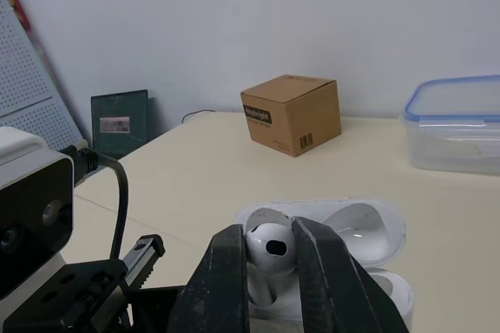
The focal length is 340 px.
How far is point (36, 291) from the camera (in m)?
0.124
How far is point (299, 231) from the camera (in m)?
0.089
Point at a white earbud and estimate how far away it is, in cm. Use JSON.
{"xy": [271, 244], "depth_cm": 9.2}
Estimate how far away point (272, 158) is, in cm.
55.3
